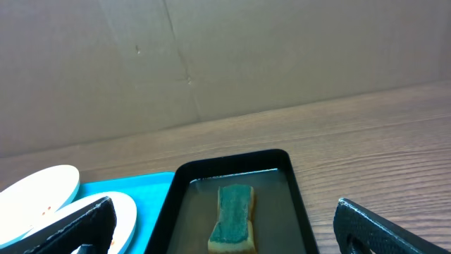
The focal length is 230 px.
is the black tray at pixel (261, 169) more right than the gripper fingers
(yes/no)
yes
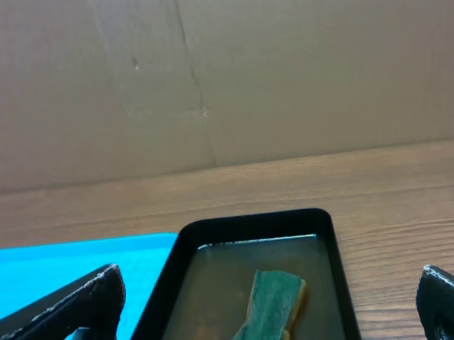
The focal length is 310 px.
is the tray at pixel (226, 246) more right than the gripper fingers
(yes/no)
no
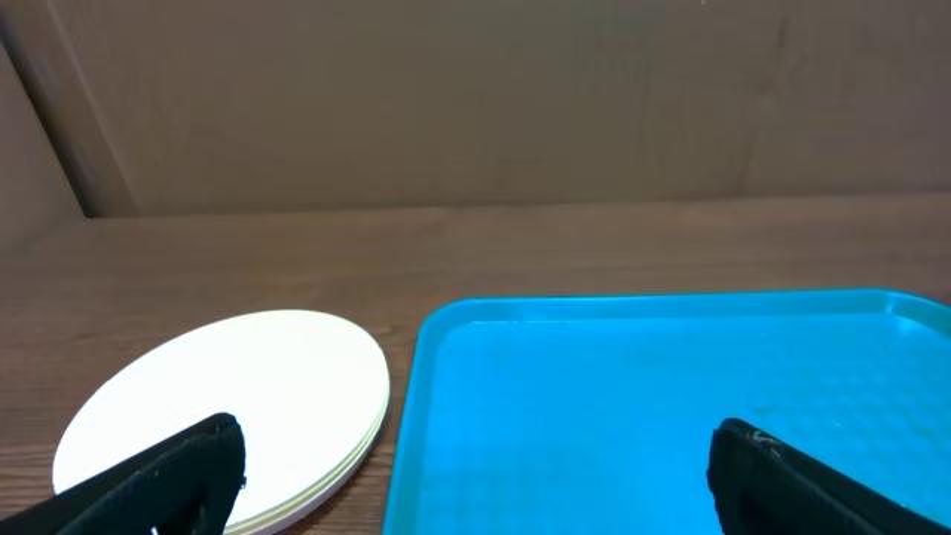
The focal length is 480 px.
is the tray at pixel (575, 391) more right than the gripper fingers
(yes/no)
yes
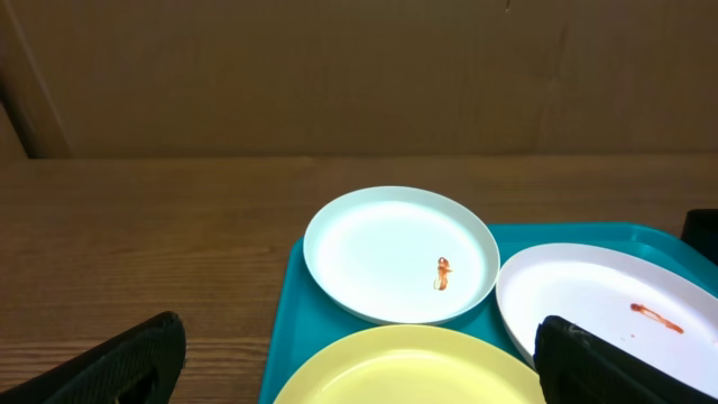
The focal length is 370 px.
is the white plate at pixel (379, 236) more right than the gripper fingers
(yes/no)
yes
